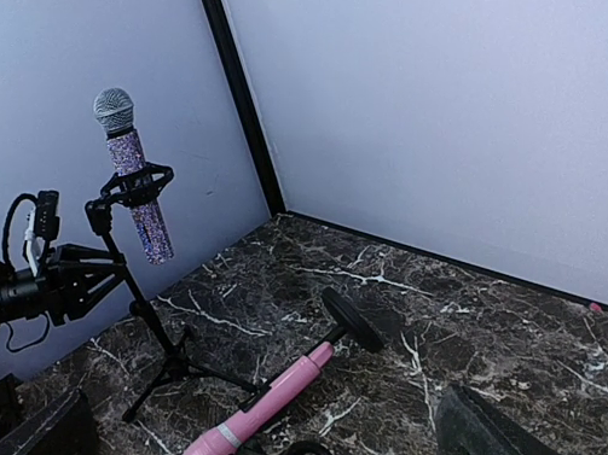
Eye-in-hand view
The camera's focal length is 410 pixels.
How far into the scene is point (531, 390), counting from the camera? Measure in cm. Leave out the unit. 43.1
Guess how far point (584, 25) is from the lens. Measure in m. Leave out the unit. 0.363
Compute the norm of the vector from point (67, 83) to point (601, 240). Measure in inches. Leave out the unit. 35.4
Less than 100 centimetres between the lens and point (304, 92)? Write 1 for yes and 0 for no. 1
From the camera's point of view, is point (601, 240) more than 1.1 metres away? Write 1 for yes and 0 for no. 0
